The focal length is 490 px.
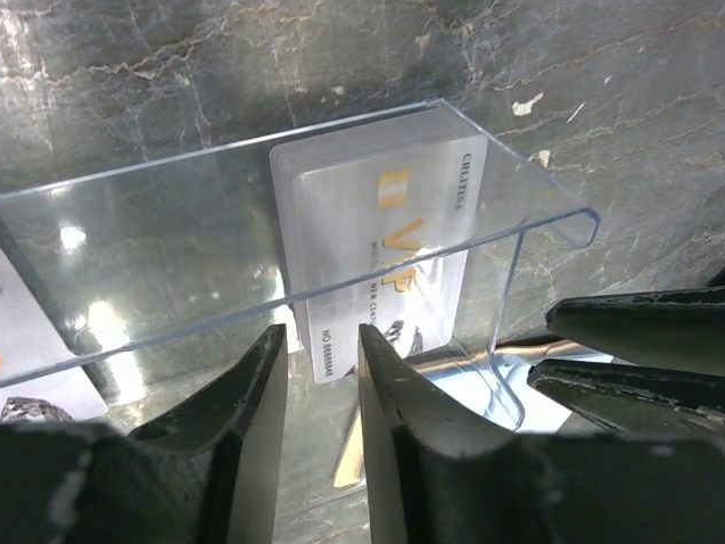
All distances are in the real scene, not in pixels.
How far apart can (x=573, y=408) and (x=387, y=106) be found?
9.7cm

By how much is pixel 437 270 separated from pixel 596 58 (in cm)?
8.4

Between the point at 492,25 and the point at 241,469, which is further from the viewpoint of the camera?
the point at 492,25

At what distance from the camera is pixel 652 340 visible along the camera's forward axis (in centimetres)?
13.5

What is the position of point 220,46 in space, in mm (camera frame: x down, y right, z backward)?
(-54, -34, -115)

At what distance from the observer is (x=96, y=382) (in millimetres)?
168

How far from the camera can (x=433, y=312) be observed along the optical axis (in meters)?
0.177

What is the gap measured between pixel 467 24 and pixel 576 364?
3.75 inches

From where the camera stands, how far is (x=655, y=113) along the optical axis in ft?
0.612

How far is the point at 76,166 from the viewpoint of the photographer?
119mm

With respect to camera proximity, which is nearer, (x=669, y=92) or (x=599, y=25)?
(x=599, y=25)

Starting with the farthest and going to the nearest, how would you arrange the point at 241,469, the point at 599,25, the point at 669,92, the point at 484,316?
the point at 484,316, the point at 669,92, the point at 599,25, the point at 241,469

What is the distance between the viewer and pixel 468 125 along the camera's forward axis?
13.6 cm

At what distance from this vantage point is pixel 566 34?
15.0 centimetres

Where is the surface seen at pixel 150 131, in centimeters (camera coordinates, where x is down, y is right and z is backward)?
(-3.6, -5.4, -12.1)

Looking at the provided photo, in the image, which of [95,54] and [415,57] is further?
[415,57]

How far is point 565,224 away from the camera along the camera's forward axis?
8.26 inches

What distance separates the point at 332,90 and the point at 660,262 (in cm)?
20.9

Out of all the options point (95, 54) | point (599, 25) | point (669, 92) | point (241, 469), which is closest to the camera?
point (241, 469)

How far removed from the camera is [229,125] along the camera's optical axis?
0.128m

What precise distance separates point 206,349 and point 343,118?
96 millimetres

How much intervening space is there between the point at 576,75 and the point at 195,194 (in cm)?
12.5

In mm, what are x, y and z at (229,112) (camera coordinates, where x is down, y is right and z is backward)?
(-41, -35, -126)
